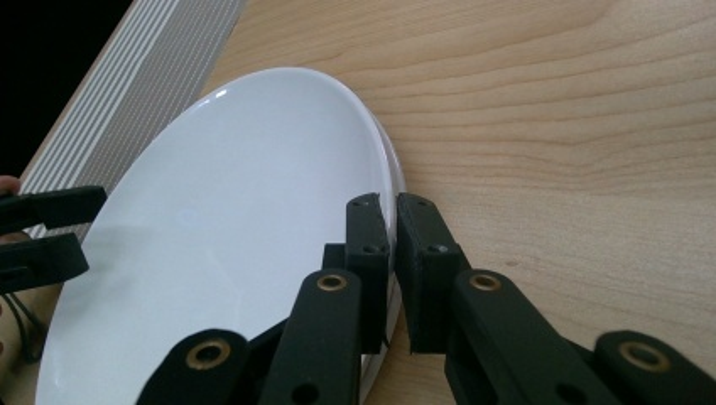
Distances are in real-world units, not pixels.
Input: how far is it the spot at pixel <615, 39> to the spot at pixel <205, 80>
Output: 27.3 centimetres.
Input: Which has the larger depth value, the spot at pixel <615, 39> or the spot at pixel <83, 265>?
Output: The spot at pixel <83, 265>.
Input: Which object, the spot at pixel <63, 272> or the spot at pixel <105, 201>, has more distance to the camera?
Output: The spot at pixel <105, 201>.
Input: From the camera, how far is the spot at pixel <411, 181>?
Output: 15.2 centimetres.
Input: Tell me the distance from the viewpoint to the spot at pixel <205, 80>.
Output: 29.5 centimetres.
